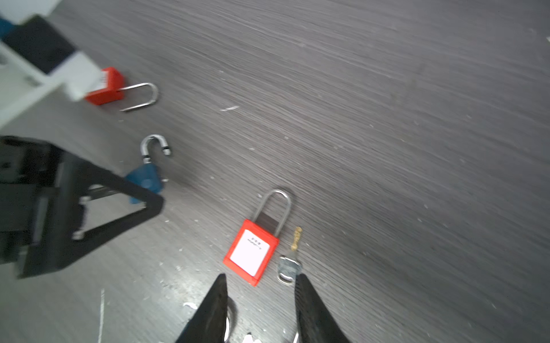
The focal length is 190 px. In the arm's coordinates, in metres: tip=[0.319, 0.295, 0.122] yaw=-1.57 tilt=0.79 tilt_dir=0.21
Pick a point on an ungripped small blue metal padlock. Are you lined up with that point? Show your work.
Ungripped small blue metal padlock: at (144, 176)
Spot straight below the gripper: (281, 259)
Offset right in the picture ≈ -0.158 m
Offset up in the picture ≈ 0.084 m
Picture right, in the arm's axes = (cos(yaw), sin(yaw)) = (cos(-1.57), sin(-1.57)) = (0.001, -1.000)
Picture up, in the arm's axes = (-sin(yaw), cos(yaw)) = (1.000, 0.001)
Move = offset right × picture right + offset up × picture up = -0.158 × (0.001, -1.000) + 0.084 × (1.000, 0.001) = (0.084, 0.158) m
Target = tip + move = (0.319, 0.295) + (0.084, 0.158) = (0.403, 0.453) m
Length of the move = √(0.084² + 0.158²) = 0.179 m
Lined up (within 0.02 m)? 0.179 ≥ 0.02, so no
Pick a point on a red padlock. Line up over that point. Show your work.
Red padlock: at (255, 244)
Spot straight below the gripper: (281, 259)
Offset right in the picture ≈ -0.023 m
Offset up in the picture ≈ 0.014 m
Picture right, in the arm's axes = (cos(yaw), sin(yaw)) = (cos(-1.57), sin(-1.57)) = (0.001, -1.000)
Picture up, in the arm's axes = (-sin(yaw), cos(yaw)) = (1.000, 0.001)
Move = offset right × picture right + offset up × picture up = -0.023 × (0.001, -1.000) + 0.014 × (1.000, 0.001) = (0.014, 0.023) m
Target = tip + move = (0.319, 0.295) + (0.014, 0.023) = (0.333, 0.318) m
Length of the move = √(0.014² + 0.023²) = 0.027 m
Lined up to begin with (within 0.02 m)? 0.027 ≥ 0.02, so no
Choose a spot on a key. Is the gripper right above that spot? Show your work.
Key: at (289, 269)
Spot straight below the gripper: (281, 259)
Offset right in the picture ≈ 0.007 m
Offset up in the picture ≈ -0.009 m
Picture right, in the arm's axes = (cos(yaw), sin(yaw)) = (cos(-1.57), sin(-1.57)) = (0.001, -1.000)
Picture up, in the arm's axes = (-sin(yaw), cos(yaw)) = (1.000, 0.001)
Move = offset right × picture right + offset up × picture up = 0.007 × (0.001, -1.000) + (-0.009) × (1.000, 0.001) = (-0.009, -0.007) m
Target = tip + move = (0.319, 0.295) + (-0.009, -0.007) = (0.310, 0.288) m
Length of the move = √((-0.009)² + (-0.007)²) = 0.011 m
Lined up (within 0.02 m)? 0.011 < 0.02, so yes
